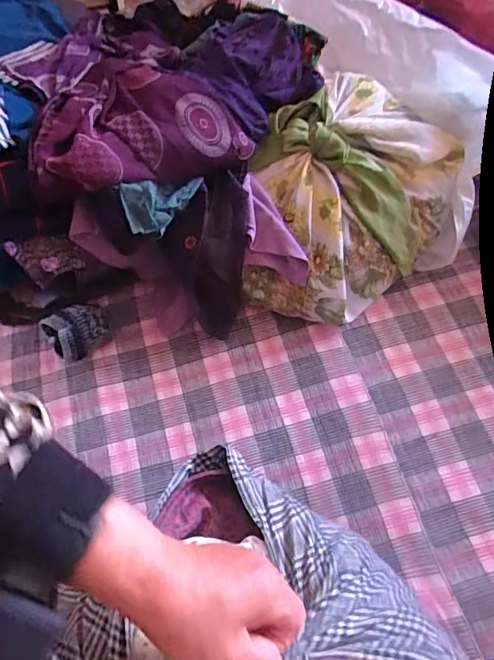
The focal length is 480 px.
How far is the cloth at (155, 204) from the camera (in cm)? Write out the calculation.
Endpoints: (116, 188), (203, 183)
Actual size ≈ 10.7 cm
Apparent size = √((203 - 116)² + (188 - 183)²) = 87 px
Distance from the camera = focal length × actual size / apparent size = 480 × 10.7 / 87 = 59.0 cm
